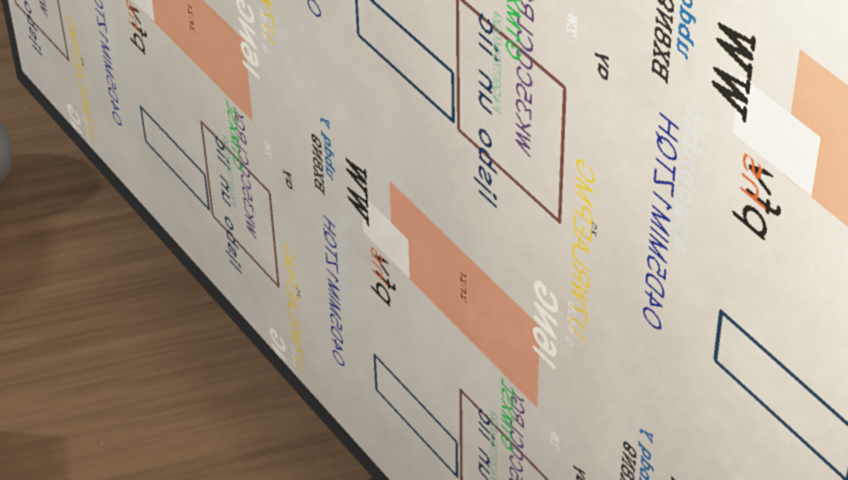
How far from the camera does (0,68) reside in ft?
3.46

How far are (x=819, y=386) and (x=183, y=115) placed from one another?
0.32m

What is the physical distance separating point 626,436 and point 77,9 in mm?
315

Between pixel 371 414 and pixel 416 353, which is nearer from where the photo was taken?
pixel 416 353

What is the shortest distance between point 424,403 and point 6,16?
11.56 inches

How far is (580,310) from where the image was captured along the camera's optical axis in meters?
0.54

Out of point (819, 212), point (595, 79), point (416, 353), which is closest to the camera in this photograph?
point (819, 212)

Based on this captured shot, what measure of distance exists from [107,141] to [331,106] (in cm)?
21.5

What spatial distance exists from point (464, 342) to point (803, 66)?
0.21 m

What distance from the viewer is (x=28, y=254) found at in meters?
0.96

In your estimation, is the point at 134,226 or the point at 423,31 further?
the point at 134,226

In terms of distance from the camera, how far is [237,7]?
2.111 feet

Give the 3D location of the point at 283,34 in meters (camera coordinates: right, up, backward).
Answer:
(-0.041, 0.060, -0.623)

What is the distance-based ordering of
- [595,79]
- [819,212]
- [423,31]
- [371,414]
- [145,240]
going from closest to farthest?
[819,212], [595,79], [423,31], [371,414], [145,240]

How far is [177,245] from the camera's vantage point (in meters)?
0.79

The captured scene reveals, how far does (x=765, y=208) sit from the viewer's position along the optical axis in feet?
1.47

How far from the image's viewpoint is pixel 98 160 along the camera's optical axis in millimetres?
831

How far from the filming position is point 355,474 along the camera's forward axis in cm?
86.8

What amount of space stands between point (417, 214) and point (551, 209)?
0.252ft

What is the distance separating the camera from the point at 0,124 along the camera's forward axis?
0.97 meters

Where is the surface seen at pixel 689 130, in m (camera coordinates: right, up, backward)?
(0.058, 0.024, -0.460)

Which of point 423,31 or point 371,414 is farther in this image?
point 371,414

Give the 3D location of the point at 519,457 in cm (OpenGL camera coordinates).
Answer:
(2.8, -6.3, -61.2)
